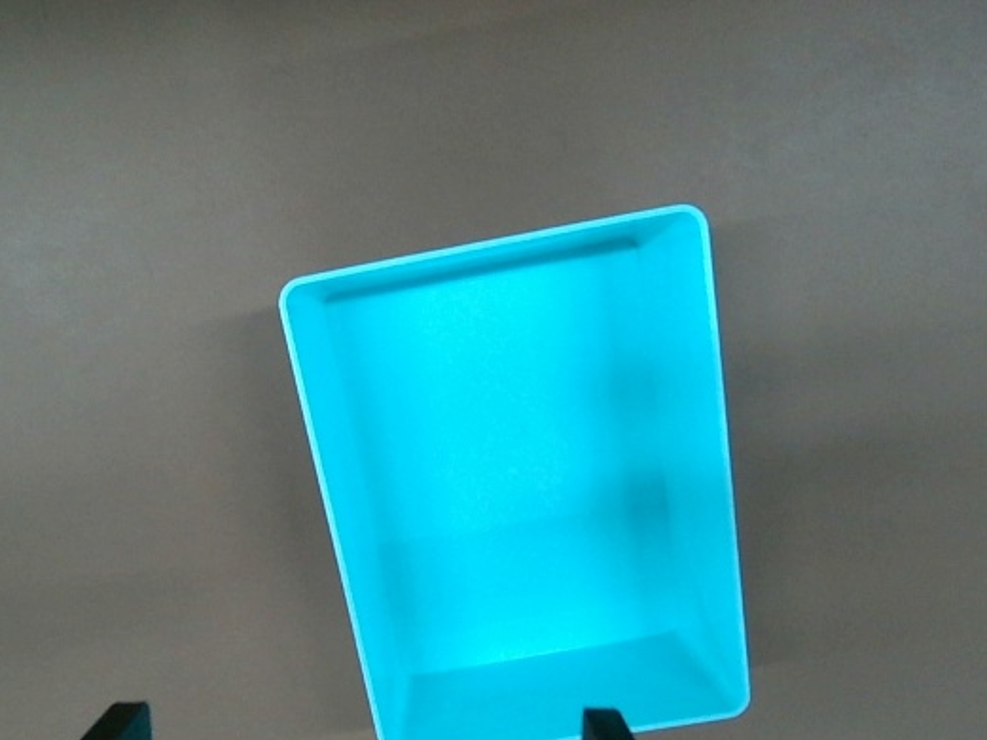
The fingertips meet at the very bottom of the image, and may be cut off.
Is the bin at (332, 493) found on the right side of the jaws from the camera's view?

no

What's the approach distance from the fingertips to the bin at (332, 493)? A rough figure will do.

roughly 23 cm

